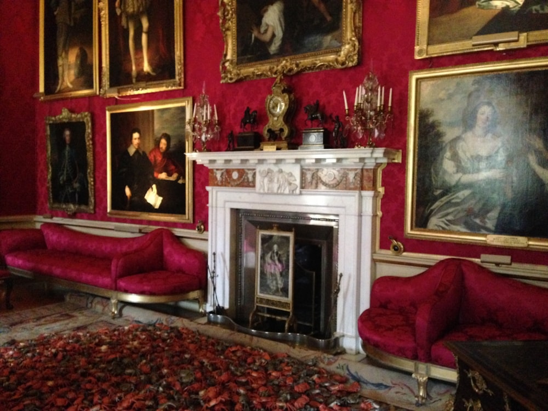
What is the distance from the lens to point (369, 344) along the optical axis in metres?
3.80

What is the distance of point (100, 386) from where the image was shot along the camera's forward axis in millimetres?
3523

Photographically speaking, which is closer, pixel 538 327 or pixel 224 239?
pixel 538 327

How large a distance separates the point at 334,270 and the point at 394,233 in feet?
2.41

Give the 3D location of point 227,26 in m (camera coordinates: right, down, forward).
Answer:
(-0.57, -2.17, 5.59)

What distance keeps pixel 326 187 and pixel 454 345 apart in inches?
104

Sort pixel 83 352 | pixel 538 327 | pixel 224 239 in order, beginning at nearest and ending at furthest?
pixel 538 327, pixel 83 352, pixel 224 239

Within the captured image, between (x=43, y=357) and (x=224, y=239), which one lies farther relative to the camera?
(x=224, y=239)

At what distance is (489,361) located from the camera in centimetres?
198

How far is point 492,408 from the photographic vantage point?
6.56 feet

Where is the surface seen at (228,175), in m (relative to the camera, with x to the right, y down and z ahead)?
(-0.54, -0.35, 5.46)

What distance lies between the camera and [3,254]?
6980 mm

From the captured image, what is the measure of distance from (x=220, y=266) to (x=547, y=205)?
346cm

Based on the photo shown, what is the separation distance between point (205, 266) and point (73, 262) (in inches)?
78.6

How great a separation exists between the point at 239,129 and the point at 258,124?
0.27 metres

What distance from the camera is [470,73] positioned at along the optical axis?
13.4 ft

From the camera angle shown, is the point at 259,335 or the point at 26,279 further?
the point at 26,279

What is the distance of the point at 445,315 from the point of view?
3.64 metres

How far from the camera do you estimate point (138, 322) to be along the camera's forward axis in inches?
215

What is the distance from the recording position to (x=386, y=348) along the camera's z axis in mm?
3639

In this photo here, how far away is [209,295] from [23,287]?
3636 mm

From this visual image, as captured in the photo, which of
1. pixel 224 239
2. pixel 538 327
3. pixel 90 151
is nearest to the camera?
pixel 538 327

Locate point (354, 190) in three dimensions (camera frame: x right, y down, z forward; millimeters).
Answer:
(794, -148, 4547)
